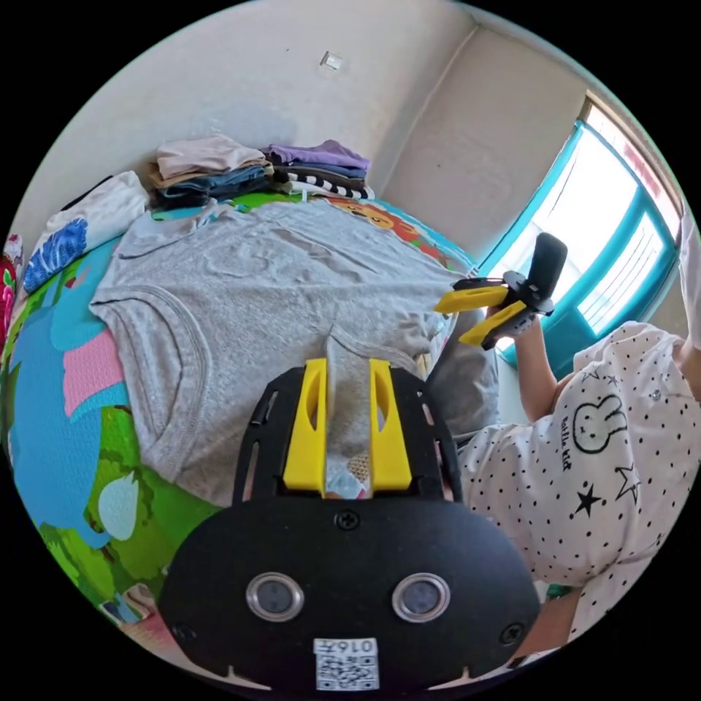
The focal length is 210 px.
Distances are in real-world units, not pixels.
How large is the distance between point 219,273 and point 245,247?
86 mm

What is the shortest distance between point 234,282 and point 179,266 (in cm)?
11.0

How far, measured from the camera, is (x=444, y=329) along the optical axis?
1.302 feet

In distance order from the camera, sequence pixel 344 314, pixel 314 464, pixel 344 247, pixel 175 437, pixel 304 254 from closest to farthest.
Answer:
pixel 314 464, pixel 175 437, pixel 344 314, pixel 304 254, pixel 344 247

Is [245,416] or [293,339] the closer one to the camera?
[245,416]

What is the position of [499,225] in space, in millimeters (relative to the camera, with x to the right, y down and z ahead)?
(1177, -1053, 1204)

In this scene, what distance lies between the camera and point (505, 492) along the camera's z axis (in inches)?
8.88

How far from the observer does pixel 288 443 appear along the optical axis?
0.07m

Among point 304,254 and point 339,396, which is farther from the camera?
point 304,254

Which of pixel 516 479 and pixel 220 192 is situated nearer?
pixel 516 479

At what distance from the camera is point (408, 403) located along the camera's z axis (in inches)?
3.50

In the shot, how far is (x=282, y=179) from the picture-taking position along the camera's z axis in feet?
1.74

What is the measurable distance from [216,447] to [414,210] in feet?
6.77

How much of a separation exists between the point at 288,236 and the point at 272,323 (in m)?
0.24

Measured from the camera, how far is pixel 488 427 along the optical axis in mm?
428

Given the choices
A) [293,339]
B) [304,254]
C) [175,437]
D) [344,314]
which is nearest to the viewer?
[175,437]

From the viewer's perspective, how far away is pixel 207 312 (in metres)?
0.20

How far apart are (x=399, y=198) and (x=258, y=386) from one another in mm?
2054

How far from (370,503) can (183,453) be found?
0.17m

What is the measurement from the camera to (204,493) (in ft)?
0.38

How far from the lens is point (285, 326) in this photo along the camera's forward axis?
0.745ft

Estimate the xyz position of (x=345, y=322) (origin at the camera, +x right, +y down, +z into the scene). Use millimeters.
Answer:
(-10, -43, 255)

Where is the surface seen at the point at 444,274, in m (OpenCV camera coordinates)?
(0.226, -0.206, 0.460)
